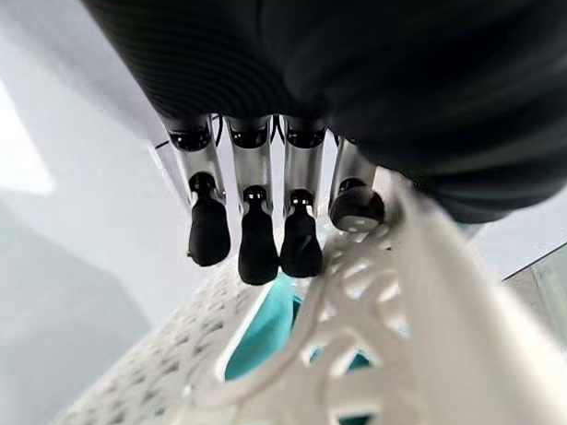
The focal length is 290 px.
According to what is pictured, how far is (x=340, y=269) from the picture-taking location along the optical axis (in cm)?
9.1

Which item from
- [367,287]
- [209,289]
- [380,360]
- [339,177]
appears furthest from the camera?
[209,289]

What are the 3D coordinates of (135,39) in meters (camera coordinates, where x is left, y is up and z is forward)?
(0.028, 0.033, 0.058)

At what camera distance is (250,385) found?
0.229ft

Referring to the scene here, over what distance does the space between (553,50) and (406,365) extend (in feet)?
0.18

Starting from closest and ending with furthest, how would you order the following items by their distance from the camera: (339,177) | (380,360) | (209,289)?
(380,360) < (339,177) < (209,289)

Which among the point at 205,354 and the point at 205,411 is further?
the point at 205,354

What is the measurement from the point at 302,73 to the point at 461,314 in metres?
0.05

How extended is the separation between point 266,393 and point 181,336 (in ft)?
0.22

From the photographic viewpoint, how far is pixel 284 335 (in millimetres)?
144

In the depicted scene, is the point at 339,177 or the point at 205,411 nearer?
the point at 205,411

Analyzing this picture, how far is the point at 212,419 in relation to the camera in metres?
0.07

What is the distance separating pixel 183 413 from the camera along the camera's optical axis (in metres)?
0.07

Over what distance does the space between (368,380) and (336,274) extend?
0.127ft

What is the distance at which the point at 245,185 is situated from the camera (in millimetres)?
138

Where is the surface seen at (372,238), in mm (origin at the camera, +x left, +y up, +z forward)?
(-29, -9, 93)

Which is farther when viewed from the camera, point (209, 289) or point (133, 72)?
point (209, 289)

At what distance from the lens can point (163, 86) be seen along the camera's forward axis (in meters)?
0.07

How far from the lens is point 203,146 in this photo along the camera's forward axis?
11.3 cm

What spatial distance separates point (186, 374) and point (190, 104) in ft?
0.27

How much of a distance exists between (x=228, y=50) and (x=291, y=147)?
6.0cm

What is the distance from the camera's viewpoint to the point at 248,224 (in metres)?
0.12

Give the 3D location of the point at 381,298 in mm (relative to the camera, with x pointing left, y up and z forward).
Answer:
(-25, -22, 71)
